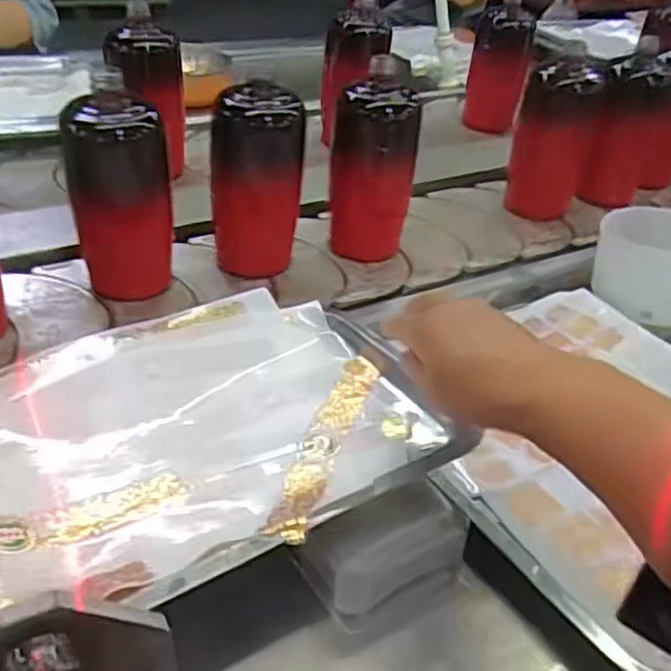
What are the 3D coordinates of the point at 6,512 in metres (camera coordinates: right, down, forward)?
(-0.184, 0.099, 0.393)

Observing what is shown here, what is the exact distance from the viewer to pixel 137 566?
1.199 ft

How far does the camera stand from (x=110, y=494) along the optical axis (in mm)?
411

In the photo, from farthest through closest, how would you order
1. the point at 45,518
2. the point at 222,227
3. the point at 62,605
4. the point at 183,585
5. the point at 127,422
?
the point at 222,227 → the point at 127,422 → the point at 45,518 → the point at 183,585 → the point at 62,605

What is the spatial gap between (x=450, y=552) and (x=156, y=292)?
1.206 ft

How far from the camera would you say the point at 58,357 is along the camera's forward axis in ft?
1.630

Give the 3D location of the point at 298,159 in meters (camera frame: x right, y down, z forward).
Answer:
(-0.033, -0.157, 0.627)

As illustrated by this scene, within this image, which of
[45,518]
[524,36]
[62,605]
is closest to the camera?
[62,605]

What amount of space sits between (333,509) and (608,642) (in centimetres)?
16.6

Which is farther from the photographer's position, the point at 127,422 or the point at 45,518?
the point at 127,422

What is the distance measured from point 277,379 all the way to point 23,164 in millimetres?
529

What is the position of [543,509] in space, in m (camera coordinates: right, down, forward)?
(0.138, 0.115, 0.467)

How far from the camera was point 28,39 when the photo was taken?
123.8 centimetres

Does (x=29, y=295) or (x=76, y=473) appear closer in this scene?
(x=76, y=473)

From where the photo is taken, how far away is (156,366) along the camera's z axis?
501 mm

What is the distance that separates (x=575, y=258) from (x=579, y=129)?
18.4cm

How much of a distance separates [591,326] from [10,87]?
0.856 meters

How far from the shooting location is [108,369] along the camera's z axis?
0.490 metres

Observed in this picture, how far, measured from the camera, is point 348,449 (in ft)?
1.478

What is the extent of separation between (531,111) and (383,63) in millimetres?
227

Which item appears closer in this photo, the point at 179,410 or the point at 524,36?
the point at 179,410

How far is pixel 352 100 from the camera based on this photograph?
2.144 ft

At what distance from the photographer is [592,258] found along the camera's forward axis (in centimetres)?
72.8
